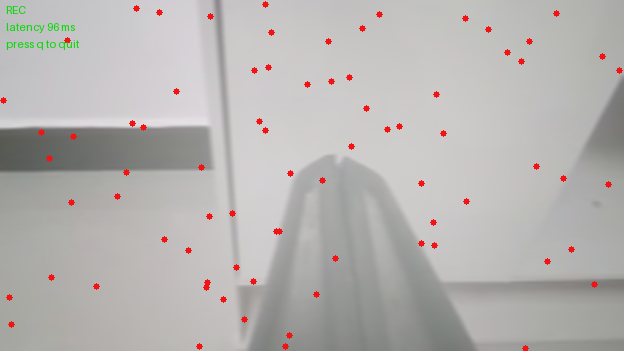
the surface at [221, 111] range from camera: 41 cm
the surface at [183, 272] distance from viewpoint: 72 cm
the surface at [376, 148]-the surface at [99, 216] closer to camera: The surface at [376, 148]
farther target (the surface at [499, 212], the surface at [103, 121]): The surface at [103, 121]
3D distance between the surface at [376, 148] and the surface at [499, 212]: 13 cm
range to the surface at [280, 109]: 41 cm
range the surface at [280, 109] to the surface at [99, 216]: 43 cm
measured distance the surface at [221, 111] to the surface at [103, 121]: 39 cm
